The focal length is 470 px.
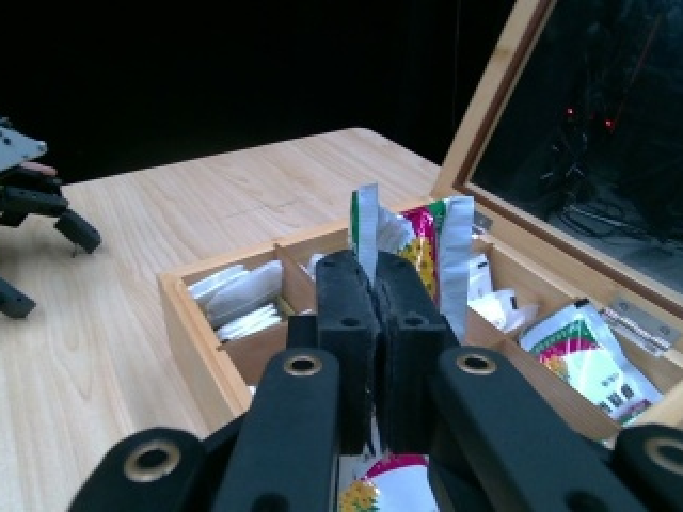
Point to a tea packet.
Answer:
[368, 229]

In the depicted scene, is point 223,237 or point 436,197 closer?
point 436,197

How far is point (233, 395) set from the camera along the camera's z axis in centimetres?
21.5

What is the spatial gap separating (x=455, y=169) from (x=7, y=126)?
33.9 centimetres

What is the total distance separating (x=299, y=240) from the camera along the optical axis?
0.325 meters

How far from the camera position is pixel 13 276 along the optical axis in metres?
0.381

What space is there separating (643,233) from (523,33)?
6.30 inches

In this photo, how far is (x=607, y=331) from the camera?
280 millimetres

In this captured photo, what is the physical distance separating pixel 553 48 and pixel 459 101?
4.357 ft

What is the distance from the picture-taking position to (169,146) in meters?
1.184

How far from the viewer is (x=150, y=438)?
5.7cm

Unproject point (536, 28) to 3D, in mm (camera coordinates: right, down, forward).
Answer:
(137, -160, 330)

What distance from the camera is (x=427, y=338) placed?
76 mm

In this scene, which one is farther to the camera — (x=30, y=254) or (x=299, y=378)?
(x=30, y=254)

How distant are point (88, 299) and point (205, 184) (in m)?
0.216

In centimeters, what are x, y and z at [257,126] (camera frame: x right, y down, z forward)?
(-24.5, -37.5, 133.9)

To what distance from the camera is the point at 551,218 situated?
330mm

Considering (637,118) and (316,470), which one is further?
(637,118)
